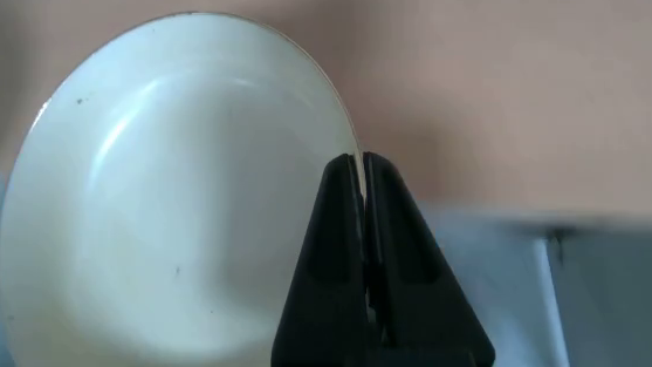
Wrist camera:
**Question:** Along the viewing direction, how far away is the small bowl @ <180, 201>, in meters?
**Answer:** 0.168 meters

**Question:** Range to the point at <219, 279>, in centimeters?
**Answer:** 15.8 centimeters

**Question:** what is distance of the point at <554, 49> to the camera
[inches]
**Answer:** 7.3 inches

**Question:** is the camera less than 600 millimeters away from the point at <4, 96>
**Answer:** yep

